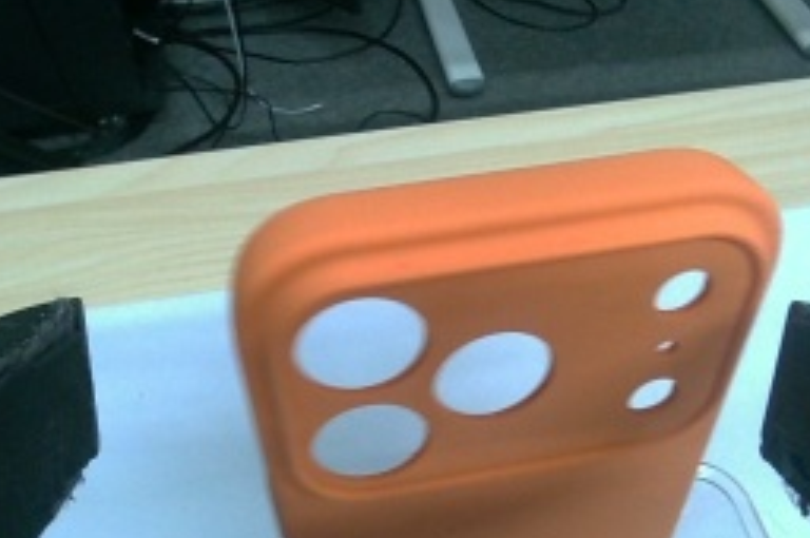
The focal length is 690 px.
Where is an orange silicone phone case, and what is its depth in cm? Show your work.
Position in the image: (485, 419)
Edge pixels: (263, 454), (724, 391)
Size in pixels = √((724 − 263)² + (454 − 391)²) = 465 px
Real size ≈ 7.0 cm
Distance from the camera = focal length × real size / size in pixels = 690 × 7.0 / 465 = 10.4 cm
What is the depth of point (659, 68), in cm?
136.2
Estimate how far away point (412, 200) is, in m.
0.08
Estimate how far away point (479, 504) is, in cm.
11.1
